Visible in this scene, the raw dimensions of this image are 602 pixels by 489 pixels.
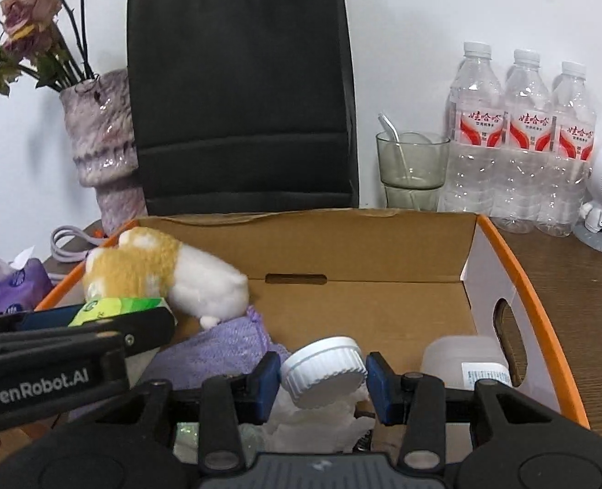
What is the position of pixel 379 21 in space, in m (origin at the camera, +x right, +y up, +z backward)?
(0.086, 0.269, -0.337)

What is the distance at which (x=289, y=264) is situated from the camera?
0.310 m

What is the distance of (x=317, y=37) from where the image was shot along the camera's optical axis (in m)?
0.269

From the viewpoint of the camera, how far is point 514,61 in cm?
31.0

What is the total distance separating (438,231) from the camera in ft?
0.871

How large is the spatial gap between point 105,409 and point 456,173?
1.262 feet

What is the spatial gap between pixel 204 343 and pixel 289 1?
30.2 centimetres

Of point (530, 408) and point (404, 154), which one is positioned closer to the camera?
point (530, 408)

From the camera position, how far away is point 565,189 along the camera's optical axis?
32.1cm

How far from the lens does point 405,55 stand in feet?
1.152

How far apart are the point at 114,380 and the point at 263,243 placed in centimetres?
21.3

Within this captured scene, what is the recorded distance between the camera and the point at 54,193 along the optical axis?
23.64 inches

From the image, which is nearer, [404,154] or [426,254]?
[426,254]

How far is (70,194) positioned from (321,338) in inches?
24.67

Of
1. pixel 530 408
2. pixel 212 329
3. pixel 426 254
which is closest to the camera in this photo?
pixel 530 408

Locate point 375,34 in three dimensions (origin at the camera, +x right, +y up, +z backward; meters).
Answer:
(0.083, 0.254, -0.347)

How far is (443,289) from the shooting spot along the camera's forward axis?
0.279 m
